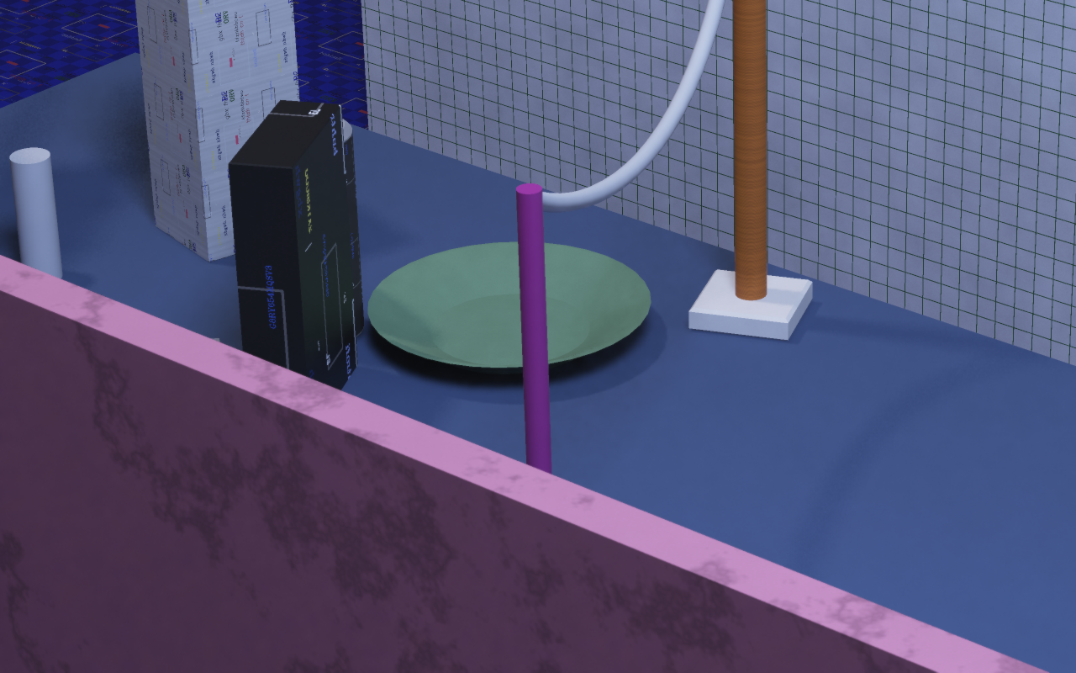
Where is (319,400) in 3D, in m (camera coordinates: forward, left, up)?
(1.184, 0.074, -0.022)

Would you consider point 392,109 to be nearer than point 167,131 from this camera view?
No

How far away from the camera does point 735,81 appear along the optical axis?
6.530ft

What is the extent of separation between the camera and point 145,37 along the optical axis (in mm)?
2135

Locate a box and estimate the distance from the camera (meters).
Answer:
(295, 242), 1.890 meters

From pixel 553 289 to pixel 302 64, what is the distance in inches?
109.57

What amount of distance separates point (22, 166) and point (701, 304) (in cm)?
41.9

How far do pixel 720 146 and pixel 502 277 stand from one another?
398 mm

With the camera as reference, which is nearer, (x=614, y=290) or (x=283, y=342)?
(x=283, y=342)

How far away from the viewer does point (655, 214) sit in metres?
2.522

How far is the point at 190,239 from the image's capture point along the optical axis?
7.099ft

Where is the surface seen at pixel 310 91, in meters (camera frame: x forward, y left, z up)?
(4.740, 0.310, 0.335)

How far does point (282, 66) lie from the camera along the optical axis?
2129 millimetres

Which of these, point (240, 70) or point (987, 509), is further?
point (240, 70)

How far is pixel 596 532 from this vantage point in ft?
3.603

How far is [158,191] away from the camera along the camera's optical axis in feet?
7.161

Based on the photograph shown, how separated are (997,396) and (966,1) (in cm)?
39.0

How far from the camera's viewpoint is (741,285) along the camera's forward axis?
80.50 inches
